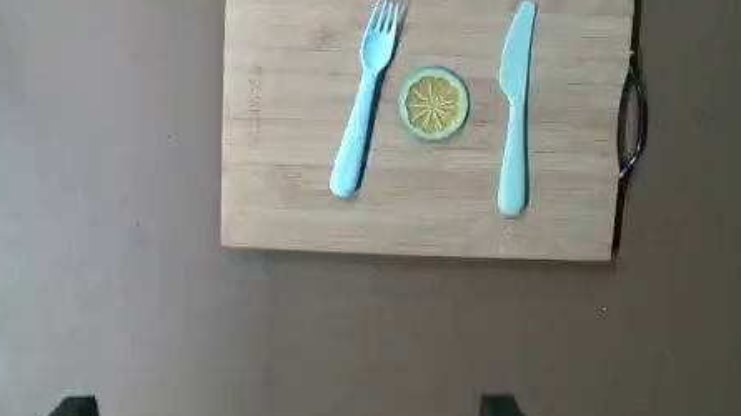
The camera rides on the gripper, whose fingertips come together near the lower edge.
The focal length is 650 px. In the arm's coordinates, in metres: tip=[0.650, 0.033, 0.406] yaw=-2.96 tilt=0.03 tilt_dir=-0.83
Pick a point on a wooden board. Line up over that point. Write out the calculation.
Wooden board: pixel (277, 192)
Spot straight below the gripper: (328, 197)
Error right in the image ≈ -0.044 m
Error up in the image ≈ 0.005 m
Image right, in the arm's axes = (cos(yaw), sin(yaw)) = (cos(-2.96), sin(-2.96)) = (-0.984, -0.181)
Image up, in the arm's axes = (-sin(yaw), cos(yaw)) = (0.181, -0.984)
Move = error right × image right + error up × image up = -0.044 × (-0.984, -0.181) + 0.005 × (0.181, -0.984) = (0.044, 0.003) m
New position = tip + move = (0.650, 0.033) + (0.044, 0.003) = (0.694, 0.036) m
Distance to move = √(0.044² + 0.003²) = 0.044 m
Already lined up (within 0.02 m)? 0.044 ≥ 0.02, so no
